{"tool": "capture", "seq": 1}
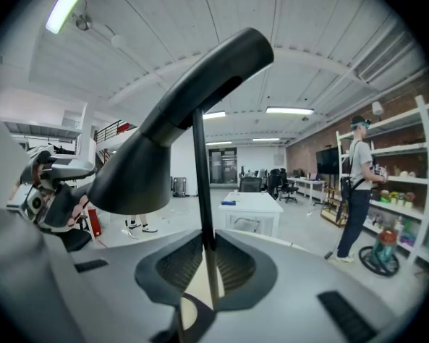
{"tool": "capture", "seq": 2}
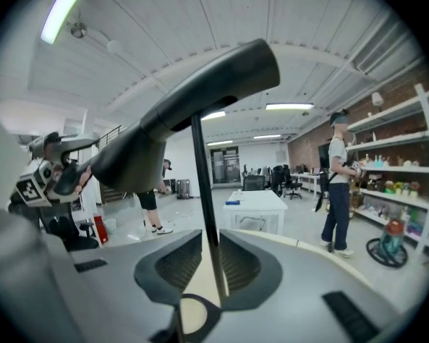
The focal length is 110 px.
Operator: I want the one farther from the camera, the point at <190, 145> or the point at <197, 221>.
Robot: The more distant is the point at <190, 145>.
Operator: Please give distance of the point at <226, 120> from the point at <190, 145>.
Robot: Approximately 1.91 meters.
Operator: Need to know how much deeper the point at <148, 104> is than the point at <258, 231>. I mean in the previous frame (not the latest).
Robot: by 0.51 meters
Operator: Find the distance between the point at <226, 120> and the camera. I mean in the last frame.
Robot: The depth is 3.55 meters.
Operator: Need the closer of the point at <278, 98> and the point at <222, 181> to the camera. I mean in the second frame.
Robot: That would be the point at <278, 98>.
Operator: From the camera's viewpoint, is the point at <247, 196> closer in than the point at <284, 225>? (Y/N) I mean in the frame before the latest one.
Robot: Y
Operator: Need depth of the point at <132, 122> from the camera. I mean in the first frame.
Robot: Maybe 2.55 meters.
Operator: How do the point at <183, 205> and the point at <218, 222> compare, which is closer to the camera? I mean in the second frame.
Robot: I'd say the point at <218, 222>.
